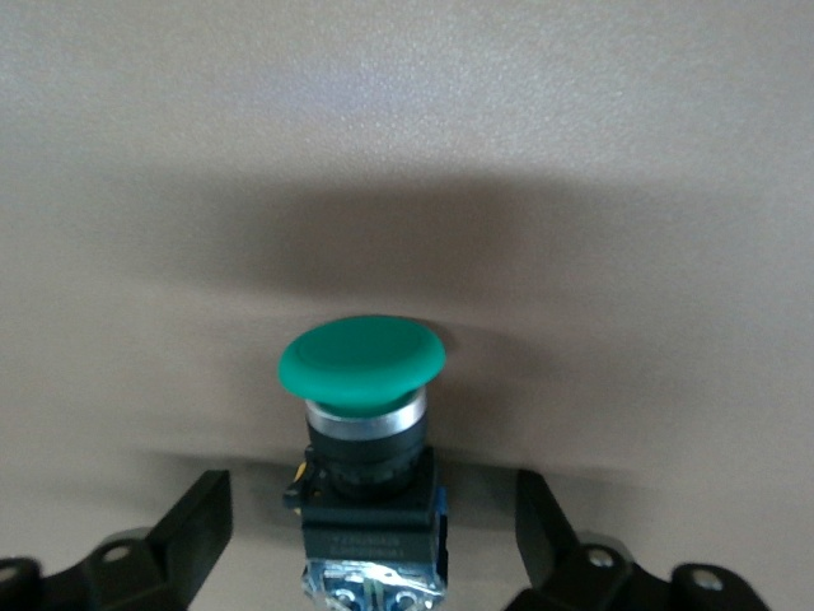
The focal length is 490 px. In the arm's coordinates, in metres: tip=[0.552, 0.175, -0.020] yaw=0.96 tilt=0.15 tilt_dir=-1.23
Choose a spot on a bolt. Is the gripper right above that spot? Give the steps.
Bolt: at (705, 578)
Spot straight below the gripper: (377, 486)
Offset right in the picture ≈ 0.074 m
Offset up in the picture ≈ 0.022 m (measured in the arm's xy plane; from this camera angle, the point appears below the landing spot)
Picture right, in the arm's axes = (cos(yaw), sin(yaw)) = (cos(0.96), sin(0.96)) = (0.574, 0.819)
Picture up, in the arm's axes = (-sin(yaw), cos(yaw)) = (-0.819, 0.574)
Move = offset right * picture right + offset up * picture up = 0.074 * (0.574, 0.819) + 0.022 * (-0.819, 0.574) = (0.024, 0.073) m
New position = tip + move = (0.552, 0.175) + (0.024, 0.073) = (0.576, 0.248) m
Distance to move = sqrt(0.024^2 + 0.073^2) = 0.077 m
Lined up (within 0.02 m)? 0.077 >= 0.02, so no
